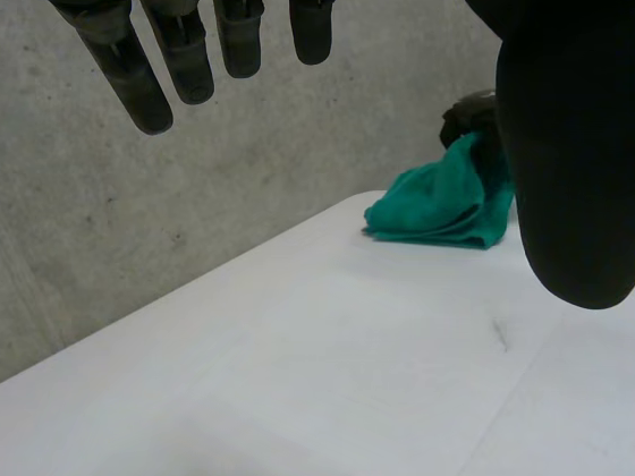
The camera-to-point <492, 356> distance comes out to 362mm.
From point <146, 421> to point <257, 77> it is 609mm.
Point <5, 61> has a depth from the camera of 548mm.
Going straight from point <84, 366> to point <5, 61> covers 387mm.
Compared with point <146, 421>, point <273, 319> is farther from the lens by 123mm.
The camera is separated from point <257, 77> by 803mm.
